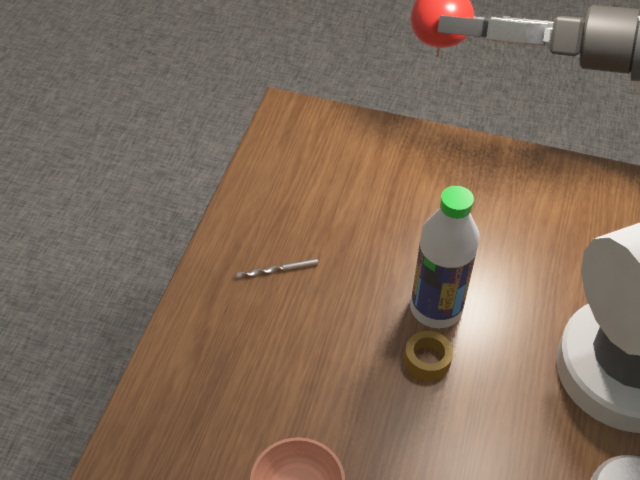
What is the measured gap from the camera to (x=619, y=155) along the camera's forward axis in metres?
2.034

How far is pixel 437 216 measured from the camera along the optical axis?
893 millimetres

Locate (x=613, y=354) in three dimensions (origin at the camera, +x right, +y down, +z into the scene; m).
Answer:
(0.280, 0.109, 0.892)

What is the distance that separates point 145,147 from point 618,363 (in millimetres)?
1350

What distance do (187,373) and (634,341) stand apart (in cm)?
43.2

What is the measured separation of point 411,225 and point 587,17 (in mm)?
299

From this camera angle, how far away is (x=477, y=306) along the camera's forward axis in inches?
39.69

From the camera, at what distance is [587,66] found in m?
1.044

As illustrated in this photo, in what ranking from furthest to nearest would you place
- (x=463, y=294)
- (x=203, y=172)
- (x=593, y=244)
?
(x=203, y=172)
(x=463, y=294)
(x=593, y=244)

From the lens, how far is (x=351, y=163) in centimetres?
114.4

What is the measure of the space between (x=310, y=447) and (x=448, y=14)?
512 millimetres

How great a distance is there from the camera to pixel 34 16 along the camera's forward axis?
91.10 inches

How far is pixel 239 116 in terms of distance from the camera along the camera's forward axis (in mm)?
2093

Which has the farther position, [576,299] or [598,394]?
[576,299]

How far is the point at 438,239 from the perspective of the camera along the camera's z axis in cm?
89.4

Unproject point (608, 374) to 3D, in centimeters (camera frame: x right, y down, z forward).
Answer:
(28.1, 13.1, 91.3)
